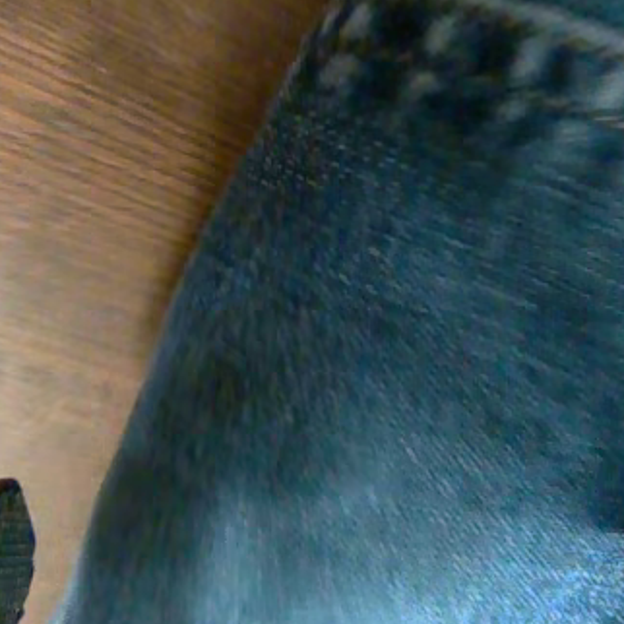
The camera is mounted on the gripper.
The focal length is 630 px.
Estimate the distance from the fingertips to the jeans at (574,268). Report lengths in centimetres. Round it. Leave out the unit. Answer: 5
